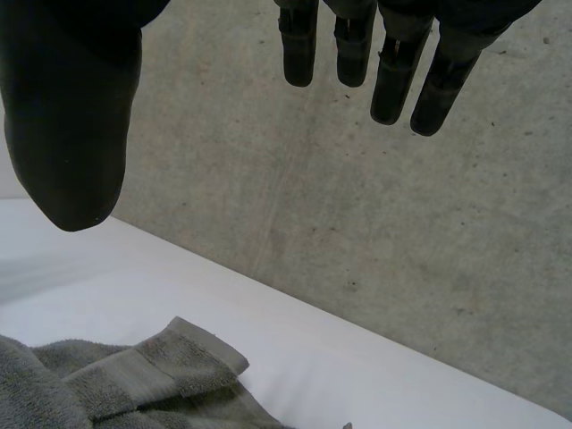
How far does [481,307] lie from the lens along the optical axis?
641 mm

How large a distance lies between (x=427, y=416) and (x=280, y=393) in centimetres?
22.5

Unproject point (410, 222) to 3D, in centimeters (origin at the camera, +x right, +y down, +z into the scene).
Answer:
(24.3, 2.2, 66.9)

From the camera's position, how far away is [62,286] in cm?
53.4

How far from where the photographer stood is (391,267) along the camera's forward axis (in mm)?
687

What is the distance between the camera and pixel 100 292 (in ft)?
1.797

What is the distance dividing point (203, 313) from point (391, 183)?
41.7 cm

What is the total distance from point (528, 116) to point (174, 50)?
727mm

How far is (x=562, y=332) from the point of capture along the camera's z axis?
1.981 ft

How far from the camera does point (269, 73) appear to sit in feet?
2.408

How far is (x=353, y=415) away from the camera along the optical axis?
46.0 cm

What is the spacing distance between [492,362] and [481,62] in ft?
1.778

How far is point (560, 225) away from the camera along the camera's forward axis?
594mm

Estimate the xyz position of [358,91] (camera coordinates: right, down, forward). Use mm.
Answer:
(147, -232, 679)

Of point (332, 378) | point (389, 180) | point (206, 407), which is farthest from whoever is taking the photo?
point (389, 180)

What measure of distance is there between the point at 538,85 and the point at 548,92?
2.0cm

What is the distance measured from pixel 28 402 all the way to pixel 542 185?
74.3 cm

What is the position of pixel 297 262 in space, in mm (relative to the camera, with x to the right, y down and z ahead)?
(30, 107, 746)

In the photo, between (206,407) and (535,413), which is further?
(535,413)

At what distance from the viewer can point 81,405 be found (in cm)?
28.2

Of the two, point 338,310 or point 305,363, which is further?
point 338,310

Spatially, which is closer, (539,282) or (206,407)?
(206,407)

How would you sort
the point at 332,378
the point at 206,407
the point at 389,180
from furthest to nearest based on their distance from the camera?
1. the point at 389,180
2. the point at 332,378
3. the point at 206,407
